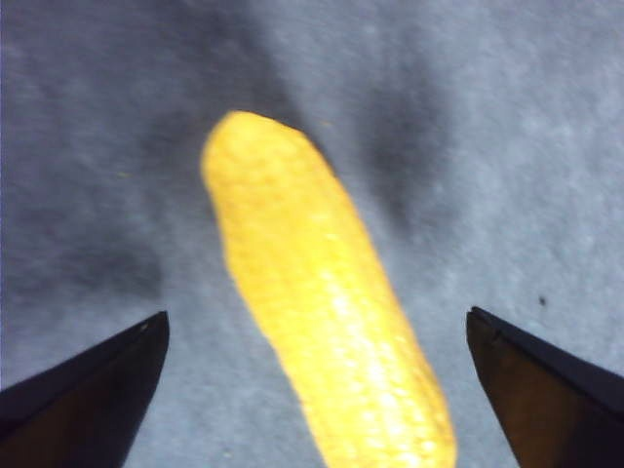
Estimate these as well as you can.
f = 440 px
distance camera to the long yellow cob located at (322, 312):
12.5cm
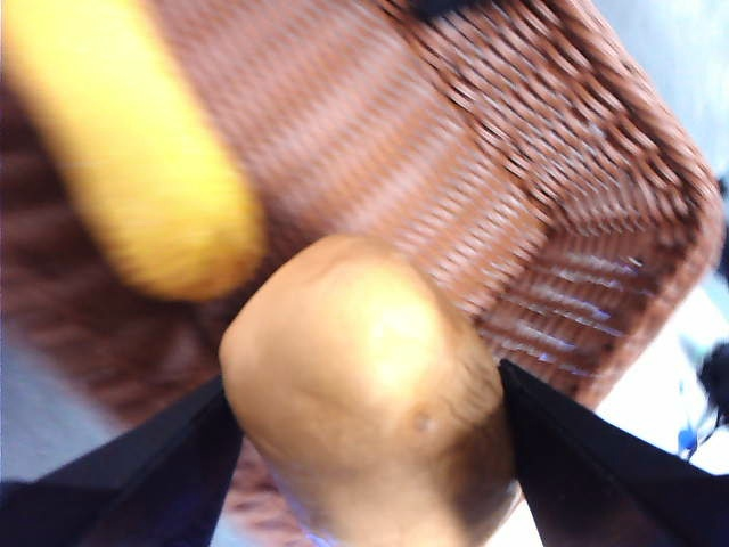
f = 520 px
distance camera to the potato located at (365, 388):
8.7cm
